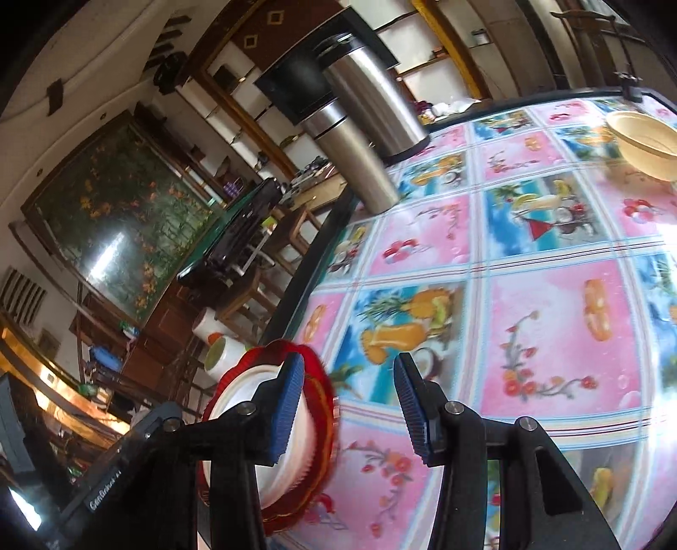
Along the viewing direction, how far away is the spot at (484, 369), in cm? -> 16.5 centimetres.
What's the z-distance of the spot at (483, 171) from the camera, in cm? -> 30.2 centimetres.
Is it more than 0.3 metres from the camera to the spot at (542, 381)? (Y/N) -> N.
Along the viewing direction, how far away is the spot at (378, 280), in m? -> 0.297 metres.
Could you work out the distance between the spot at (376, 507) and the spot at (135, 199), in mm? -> 3277 millimetres.
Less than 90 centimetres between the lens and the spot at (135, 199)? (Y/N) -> N.
